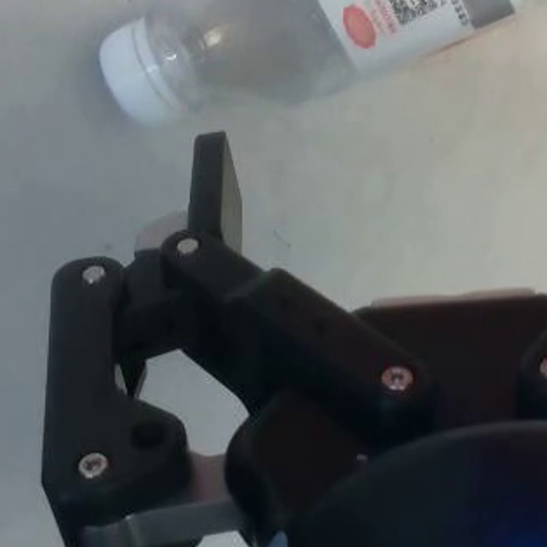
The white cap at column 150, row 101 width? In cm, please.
About 1.6 cm.

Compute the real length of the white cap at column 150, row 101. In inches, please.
Maybe 1.2 in.

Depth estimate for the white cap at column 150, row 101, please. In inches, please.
It's 12.8 in away.

